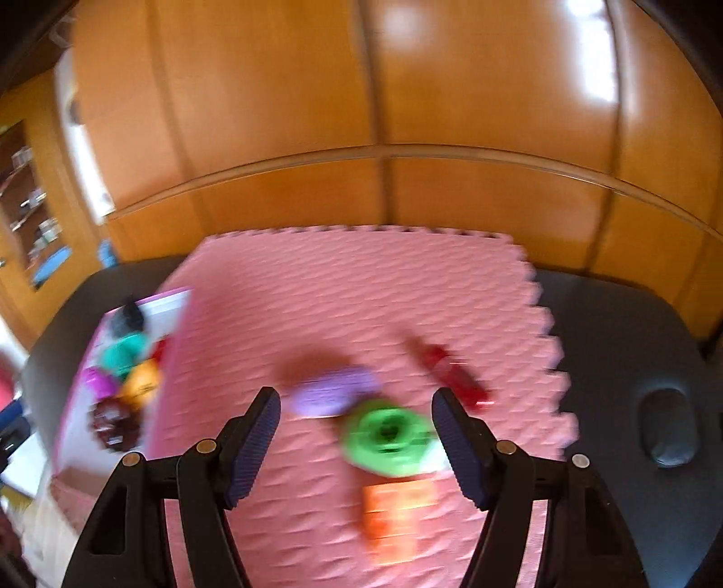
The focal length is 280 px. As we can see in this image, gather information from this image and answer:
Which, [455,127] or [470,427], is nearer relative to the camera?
[470,427]

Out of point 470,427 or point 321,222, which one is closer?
point 470,427

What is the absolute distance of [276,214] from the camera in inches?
18.38

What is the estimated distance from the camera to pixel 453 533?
14.1 cm

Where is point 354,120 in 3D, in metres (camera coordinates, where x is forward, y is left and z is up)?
(0.326, 0.001, 0.276)

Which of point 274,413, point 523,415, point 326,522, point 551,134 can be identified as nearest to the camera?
point 274,413

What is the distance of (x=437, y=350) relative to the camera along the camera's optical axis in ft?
0.76

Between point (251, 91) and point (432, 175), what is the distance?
314 mm

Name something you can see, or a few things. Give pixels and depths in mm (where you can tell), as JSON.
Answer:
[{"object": "blurred green ring", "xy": [389, 437]}, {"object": "pink foam mat", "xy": [344, 294], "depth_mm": 330}, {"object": "orange block", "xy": [396, 516], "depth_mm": 142}, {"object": "red bar", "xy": [452, 376], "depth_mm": 213}, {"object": "dark table", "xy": [633, 362]}]

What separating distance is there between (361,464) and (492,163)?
40.6 centimetres

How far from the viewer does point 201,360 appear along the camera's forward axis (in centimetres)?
27.9

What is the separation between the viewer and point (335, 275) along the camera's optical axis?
0.36m

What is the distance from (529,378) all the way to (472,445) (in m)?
0.20

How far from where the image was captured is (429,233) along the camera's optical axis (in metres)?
0.41

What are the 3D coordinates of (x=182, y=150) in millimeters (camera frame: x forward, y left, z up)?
(388, 333, 317)

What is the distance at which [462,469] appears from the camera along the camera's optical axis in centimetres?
7.7

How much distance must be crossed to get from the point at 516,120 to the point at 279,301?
40.9cm

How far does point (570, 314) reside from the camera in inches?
11.22
